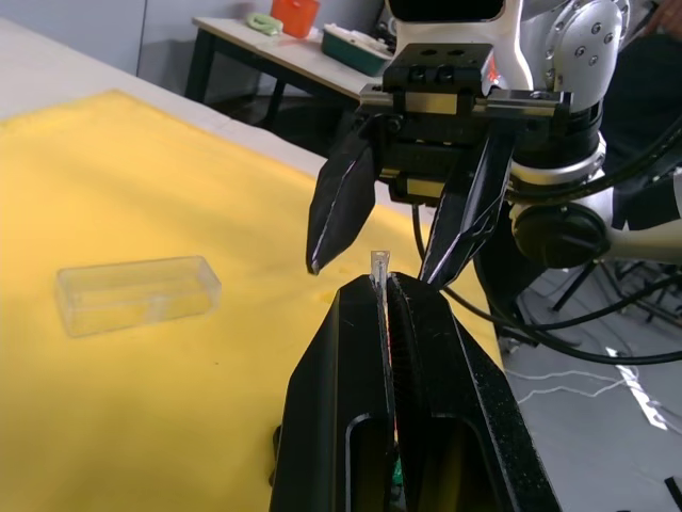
**Say the depth of pixel (87, 106). (Unit: meters) A rough figure will do.**
0.47

**From the camera, how far is the fuse at (378, 260) in meters? A rough figure will do.**
0.10

**Straight-line distance, the fuse at (378, 260) to pixel (158, 317) in meters? A rough figure will do.**
0.21

**What distance separates pixel (620, 251) from pixel (556, 227) in meters? A rough figure will do.**
0.06

**What's the straight distance from pixel (106, 348) over to pixel (87, 106) in meters? A rough figure will do.**
0.36

**Calculate the distance from pixel (184, 113) to pixel (205, 308). (Unit: meters) A rough figure will do.**
0.40

